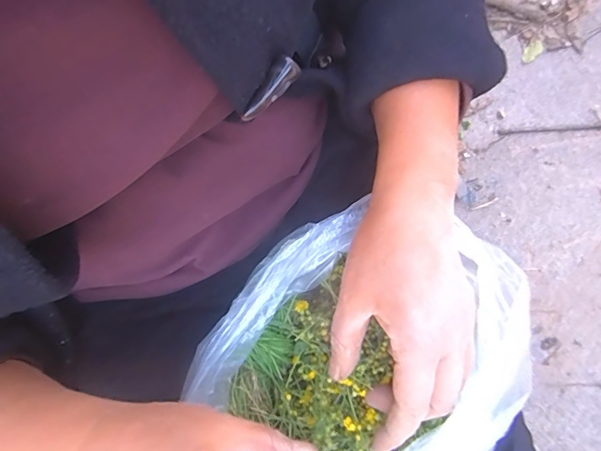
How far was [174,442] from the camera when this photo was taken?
229 mm

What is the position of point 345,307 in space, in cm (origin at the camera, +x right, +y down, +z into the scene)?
(2.6, 4.7, 24.8)

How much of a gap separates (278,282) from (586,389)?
1.812ft

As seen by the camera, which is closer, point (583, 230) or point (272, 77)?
point (272, 77)

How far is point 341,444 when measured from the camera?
0.910 feet

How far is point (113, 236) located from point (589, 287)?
67.6 cm

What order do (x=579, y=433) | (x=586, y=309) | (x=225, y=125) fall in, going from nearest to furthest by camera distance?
1. (x=225, y=125)
2. (x=579, y=433)
3. (x=586, y=309)

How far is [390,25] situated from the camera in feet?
0.83

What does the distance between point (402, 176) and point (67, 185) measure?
0.546 feet

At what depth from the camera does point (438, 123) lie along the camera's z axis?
0.816 ft

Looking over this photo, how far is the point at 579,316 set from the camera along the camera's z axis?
2.050 ft

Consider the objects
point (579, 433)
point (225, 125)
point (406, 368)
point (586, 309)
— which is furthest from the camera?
point (586, 309)

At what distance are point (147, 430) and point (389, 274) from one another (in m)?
0.15

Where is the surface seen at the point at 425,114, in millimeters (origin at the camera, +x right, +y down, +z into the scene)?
(75, -66, 249)

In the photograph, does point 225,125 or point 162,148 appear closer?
point 162,148

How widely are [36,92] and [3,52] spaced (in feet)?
0.05

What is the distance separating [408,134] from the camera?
0.24 m

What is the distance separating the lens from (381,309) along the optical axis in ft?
0.77

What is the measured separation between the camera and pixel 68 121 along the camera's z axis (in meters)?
0.18

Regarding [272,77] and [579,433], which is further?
[579,433]

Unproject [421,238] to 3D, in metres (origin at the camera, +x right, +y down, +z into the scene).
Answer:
(0.067, 0.007, 0.232)

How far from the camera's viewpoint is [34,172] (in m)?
0.18

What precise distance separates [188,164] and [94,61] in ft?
0.30
